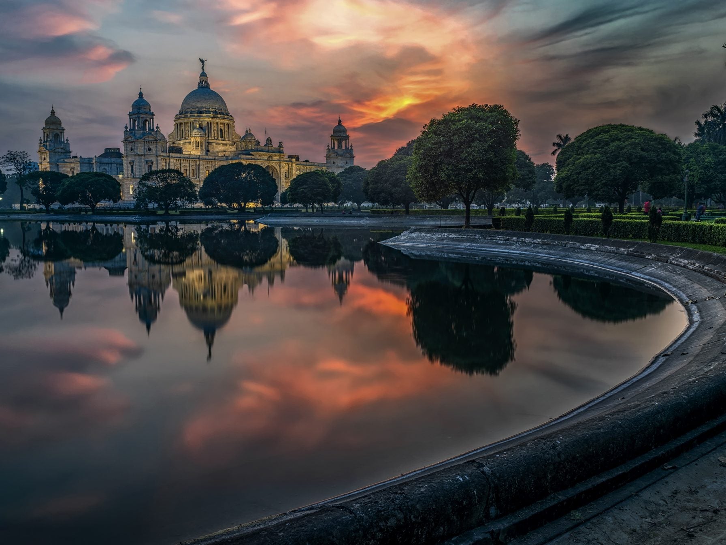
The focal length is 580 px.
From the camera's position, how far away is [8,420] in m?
10.1

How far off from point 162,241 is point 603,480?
4955 cm

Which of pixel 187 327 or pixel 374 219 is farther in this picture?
pixel 374 219

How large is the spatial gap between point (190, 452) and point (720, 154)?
246 ft

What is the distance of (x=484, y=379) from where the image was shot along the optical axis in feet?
41.5

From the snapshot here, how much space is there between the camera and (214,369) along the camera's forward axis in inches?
519

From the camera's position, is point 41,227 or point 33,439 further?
point 41,227

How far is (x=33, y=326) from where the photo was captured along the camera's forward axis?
1755cm

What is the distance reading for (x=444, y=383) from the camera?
1238cm

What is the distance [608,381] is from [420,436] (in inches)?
196

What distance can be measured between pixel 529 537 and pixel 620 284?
2282 centimetres

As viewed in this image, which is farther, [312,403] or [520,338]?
[520,338]

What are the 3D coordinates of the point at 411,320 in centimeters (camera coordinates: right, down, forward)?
(158, 154, 1889)

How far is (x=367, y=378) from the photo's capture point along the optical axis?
1274cm

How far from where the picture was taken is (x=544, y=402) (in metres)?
11.1

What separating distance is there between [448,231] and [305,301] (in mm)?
25004

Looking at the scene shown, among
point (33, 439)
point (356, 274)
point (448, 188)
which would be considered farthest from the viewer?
point (448, 188)

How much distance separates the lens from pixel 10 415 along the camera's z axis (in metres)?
10.3

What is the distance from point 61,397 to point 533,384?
374 inches

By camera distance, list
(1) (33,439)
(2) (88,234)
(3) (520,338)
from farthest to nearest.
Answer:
1. (2) (88,234)
2. (3) (520,338)
3. (1) (33,439)

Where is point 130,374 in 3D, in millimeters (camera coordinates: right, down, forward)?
(-5143, 2249, 12751)

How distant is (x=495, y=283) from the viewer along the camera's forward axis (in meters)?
26.5

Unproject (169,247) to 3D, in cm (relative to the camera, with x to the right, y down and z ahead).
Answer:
(-1503, -195, 4475)
